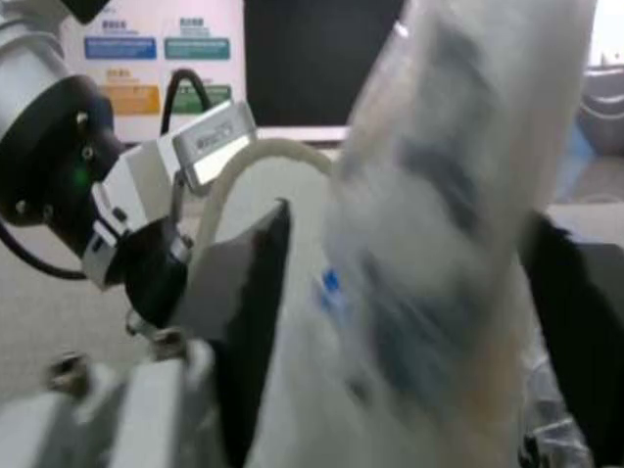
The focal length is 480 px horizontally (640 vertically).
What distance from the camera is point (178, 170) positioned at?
0.816ft

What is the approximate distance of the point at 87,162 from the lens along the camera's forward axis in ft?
0.818

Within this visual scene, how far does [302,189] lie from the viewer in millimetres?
237

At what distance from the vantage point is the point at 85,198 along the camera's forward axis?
248mm

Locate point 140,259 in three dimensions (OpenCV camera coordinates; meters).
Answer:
(-0.084, 0.010, 0.249)

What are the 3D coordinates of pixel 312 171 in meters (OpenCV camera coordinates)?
(0.001, -0.023, 0.238)

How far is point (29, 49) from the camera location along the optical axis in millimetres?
256

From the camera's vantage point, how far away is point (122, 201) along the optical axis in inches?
9.60

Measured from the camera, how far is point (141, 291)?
247mm

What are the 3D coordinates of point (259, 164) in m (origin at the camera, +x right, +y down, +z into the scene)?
(-0.025, -0.025, 0.233)

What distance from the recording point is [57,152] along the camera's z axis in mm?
248

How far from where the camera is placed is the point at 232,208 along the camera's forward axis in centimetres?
23.4
